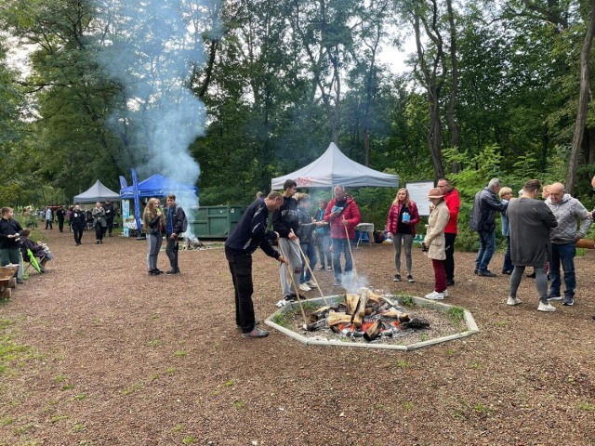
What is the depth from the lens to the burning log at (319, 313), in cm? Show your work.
Opposite edges: (309, 320), (330, 308)
Real size across the view ~ 32.6 cm
Size in the image = sqrt((330 - 309)**2 + (320 - 308)**2) = 24 px
Focal length ~ 400 px
Distance from the camera = focal length * real size / size in the image = 400 * 32.6 / 24 = 543.3 cm
